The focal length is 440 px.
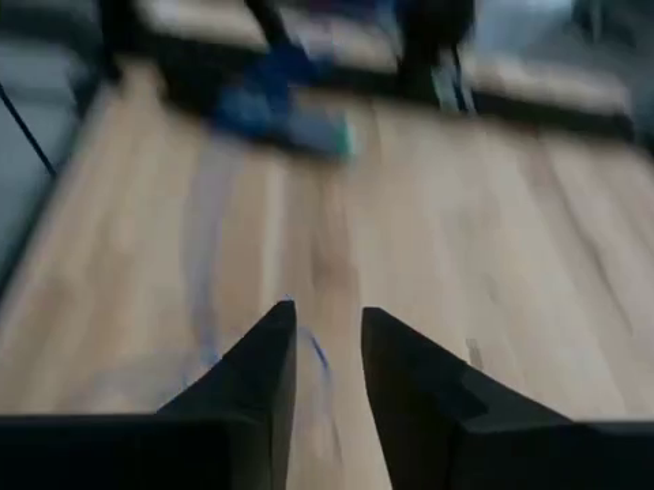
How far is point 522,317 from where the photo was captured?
0.415 m

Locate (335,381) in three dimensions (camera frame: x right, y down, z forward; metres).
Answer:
(0.006, 0.102, 0.331)

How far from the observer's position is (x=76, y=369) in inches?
11.26

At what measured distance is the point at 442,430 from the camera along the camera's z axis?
0.209ft

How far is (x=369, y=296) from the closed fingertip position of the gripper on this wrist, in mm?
281

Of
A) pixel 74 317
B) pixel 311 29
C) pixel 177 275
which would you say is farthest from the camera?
pixel 311 29

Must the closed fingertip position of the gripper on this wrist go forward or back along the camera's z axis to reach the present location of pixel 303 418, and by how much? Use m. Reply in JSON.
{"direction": "forward", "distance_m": 0.198}

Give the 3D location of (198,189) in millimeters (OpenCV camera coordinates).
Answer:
(-123, -52, 411)

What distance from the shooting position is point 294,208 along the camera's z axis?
1.401 ft

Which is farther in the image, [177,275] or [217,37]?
[217,37]

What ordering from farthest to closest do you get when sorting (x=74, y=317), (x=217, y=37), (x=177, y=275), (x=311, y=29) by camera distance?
(x=311, y=29) > (x=217, y=37) > (x=177, y=275) > (x=74, y=317)

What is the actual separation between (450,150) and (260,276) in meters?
0.305

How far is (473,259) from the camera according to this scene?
44.5 centimetres

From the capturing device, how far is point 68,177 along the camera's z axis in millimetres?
382

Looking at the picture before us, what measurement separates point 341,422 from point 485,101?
48.1cm

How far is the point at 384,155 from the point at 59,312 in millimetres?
364

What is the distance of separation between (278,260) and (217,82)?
0.783ft

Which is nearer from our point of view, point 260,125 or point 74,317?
point 74,317

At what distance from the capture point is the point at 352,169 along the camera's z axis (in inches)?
18.97

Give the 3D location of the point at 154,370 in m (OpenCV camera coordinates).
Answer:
(-0.122, 0.089, 0.300)

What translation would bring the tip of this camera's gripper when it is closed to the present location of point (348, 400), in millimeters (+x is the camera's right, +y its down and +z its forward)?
(14, 95, 215)

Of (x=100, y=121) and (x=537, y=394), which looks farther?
(x=100, y=121)

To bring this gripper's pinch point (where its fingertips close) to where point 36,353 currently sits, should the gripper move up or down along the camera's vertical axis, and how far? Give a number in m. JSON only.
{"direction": "down", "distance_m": 0.056}

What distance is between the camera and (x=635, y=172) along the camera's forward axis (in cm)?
61.7

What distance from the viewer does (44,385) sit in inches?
10.81

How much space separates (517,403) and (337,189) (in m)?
0.403

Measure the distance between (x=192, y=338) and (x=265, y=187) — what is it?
174 mm
